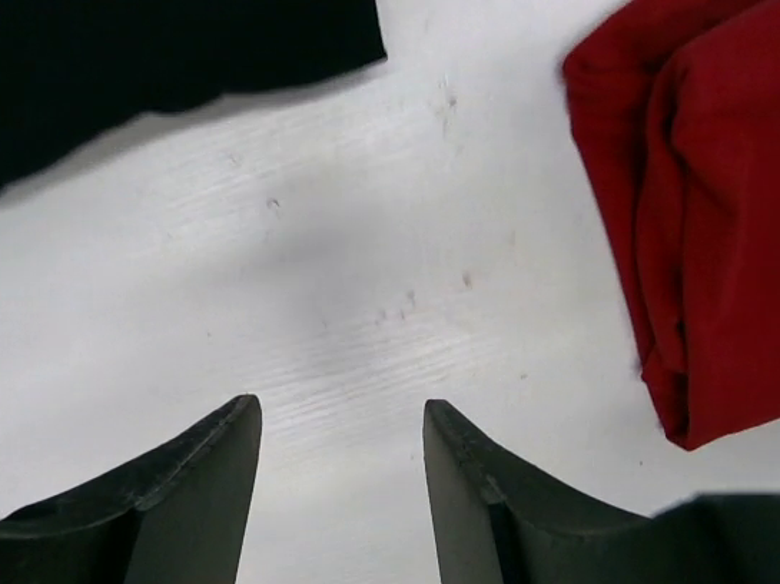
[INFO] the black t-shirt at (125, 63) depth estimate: 19.4 centimetres.
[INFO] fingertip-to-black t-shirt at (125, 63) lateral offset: 7.8 centimetres left.
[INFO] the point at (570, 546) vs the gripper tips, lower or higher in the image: Lower.
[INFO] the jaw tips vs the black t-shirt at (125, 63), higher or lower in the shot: Lower.
